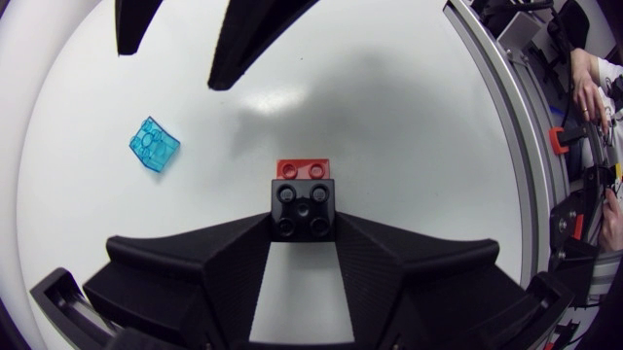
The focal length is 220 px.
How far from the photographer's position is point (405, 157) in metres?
0.150

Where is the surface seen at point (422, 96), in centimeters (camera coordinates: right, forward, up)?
(10.5, 16.4, 5.3)

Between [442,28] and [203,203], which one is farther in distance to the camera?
[442,28]

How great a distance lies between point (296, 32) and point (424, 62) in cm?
12.8

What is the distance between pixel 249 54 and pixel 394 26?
0.204 m

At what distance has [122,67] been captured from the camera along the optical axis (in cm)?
19.4

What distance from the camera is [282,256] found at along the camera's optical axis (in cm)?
13.4

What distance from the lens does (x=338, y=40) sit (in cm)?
18.4

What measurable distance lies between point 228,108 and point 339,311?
0.560 ft

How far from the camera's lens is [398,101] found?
163 millimetres

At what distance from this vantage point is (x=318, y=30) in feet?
0.617

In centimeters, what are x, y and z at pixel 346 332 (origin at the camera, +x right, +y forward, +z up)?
(3.1, 11.5, -12.1)

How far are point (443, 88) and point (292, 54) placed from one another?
142 mm

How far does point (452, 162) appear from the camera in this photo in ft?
0.483

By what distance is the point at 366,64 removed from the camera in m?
0.175

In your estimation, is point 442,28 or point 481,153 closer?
point 481,153

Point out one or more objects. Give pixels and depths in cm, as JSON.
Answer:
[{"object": "red brick", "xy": [303, 169], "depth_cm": 13.0}, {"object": "black duplo brick", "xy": [304, 206], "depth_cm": 10.7}]

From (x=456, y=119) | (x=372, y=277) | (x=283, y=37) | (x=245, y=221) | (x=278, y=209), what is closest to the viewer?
(x=372, y=277)
